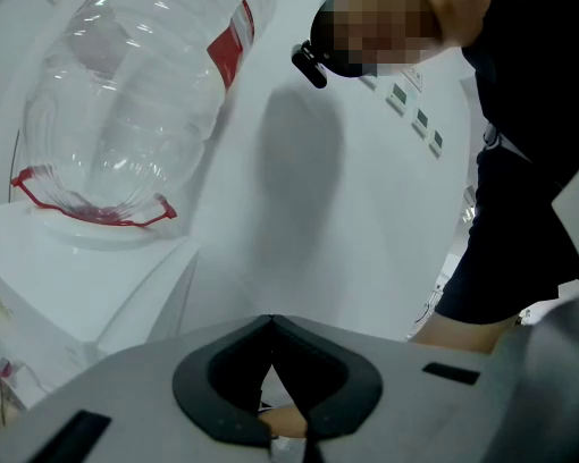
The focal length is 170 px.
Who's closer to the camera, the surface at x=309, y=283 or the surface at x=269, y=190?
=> the surface at x=269, y=190
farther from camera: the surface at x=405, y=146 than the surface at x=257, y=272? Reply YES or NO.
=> YES
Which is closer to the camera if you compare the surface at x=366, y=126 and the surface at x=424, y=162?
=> the surface at x=366, y=126
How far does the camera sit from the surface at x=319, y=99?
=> about 33cm
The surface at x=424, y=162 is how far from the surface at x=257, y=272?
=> about 61cm
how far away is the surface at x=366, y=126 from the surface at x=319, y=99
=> about 14cm
